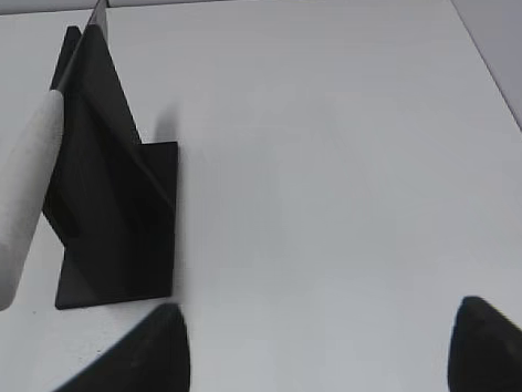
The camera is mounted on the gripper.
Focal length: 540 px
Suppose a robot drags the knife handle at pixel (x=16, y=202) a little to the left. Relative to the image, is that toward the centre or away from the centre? away from the centre
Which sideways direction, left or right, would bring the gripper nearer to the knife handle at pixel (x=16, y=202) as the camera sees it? left
